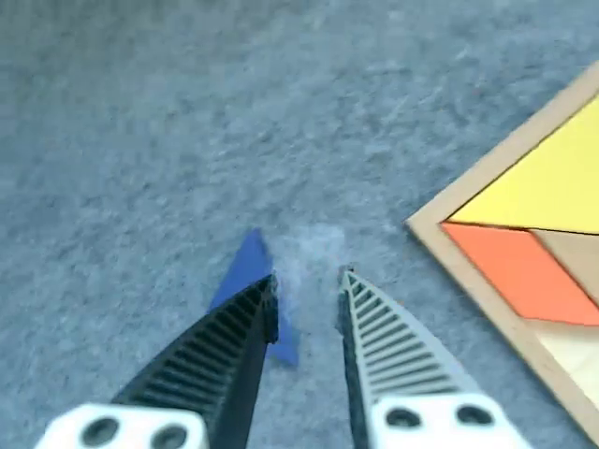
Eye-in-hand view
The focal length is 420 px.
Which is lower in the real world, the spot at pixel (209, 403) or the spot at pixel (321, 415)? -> the spot at pixel (321, 415)
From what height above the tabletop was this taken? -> 7.6 inches
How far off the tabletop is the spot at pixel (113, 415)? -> 4.8 inches
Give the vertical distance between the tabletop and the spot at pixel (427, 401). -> 4.3 inches
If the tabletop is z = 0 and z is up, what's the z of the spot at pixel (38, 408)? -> 0.0 inches
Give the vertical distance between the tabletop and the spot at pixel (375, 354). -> 3.8 inches
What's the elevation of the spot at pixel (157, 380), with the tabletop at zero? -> 4.3 inches
